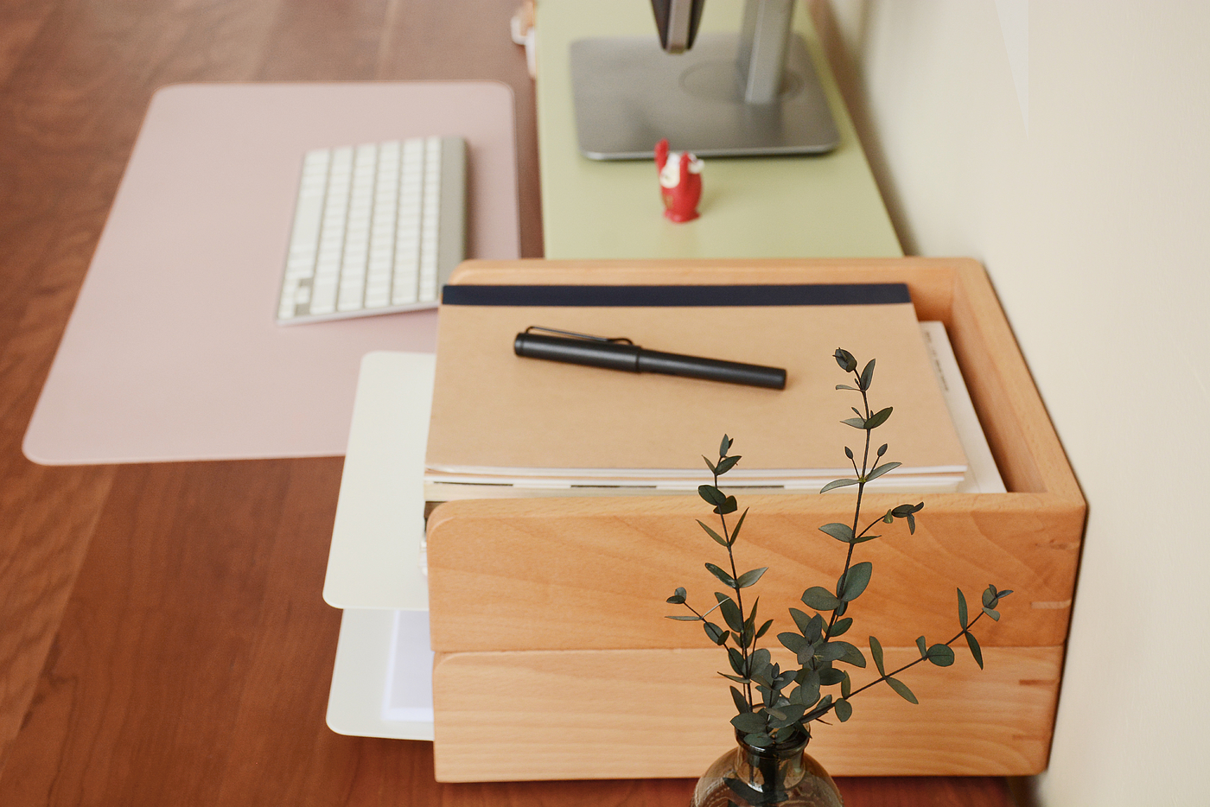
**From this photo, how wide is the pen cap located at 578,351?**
0.013 m

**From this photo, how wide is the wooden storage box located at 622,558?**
0.319 m

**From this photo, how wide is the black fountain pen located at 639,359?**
0.011 m

